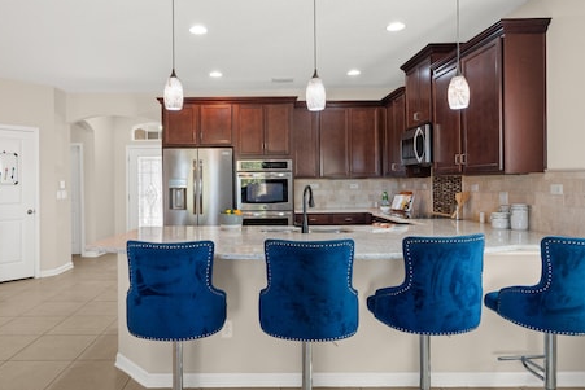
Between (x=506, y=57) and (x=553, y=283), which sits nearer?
(x=553, y=283)

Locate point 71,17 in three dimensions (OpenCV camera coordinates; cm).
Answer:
(-176, -142, 300)

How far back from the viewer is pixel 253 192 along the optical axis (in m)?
5.11

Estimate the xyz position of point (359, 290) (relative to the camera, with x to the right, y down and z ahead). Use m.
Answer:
(0.40, 0.59, 2.58)

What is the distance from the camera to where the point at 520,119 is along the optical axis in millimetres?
2991

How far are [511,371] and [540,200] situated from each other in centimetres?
121

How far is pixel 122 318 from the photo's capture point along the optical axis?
2691 millimetres

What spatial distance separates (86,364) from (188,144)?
9.60 ft

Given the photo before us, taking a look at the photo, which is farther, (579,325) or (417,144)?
(417,144)

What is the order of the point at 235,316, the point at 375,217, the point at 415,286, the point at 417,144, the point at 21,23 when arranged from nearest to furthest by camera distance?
the point at 415,286 < the point at 235,316 < the point at 21,23 < the point at 417,144 < the point at 375,217

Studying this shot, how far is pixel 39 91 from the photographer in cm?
501

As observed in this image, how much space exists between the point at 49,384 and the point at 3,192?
10.9ft

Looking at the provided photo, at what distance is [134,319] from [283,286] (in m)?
0.76

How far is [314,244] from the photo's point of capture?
6.23 feet

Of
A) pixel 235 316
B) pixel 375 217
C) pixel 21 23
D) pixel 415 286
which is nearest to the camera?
pixel 415 286

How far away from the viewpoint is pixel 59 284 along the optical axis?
16.0 ft

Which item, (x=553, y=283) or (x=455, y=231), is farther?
(x=455, y=231)

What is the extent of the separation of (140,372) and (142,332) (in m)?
0.82

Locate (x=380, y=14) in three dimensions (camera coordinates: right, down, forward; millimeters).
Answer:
(697, -1457, 3289)

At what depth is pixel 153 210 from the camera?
7.05 metres

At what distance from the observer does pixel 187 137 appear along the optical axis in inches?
199

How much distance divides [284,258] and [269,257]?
0.09 metres

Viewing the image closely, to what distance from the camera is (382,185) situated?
5960 millimetres
